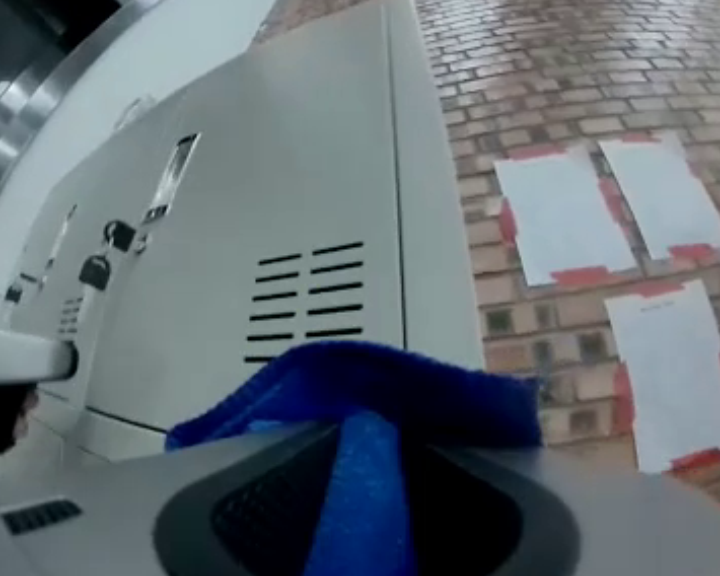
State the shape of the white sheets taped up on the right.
The white sheets are rectangular.
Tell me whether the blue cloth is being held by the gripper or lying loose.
The blue cloth is held in the gripper.
Along the viewing direction, how far away is the door @ x=311, y=203?
I'd estimate 0.175 m.
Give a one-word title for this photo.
Cleaning
Any idea how far the door @ x=311, y=203 is from the cloth @ x=364, y=400?
I'd say 0.115 m.
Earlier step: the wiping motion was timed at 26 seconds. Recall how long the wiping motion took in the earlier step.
26 seconds
Given point x=439, y=205 and the cloth @ x=364, y=400, return the one farther from the camera.
Point x=439, y=205 is the farther one.
How much distance separates the camera from point x=587, y=406?
0.392 m from the camera.
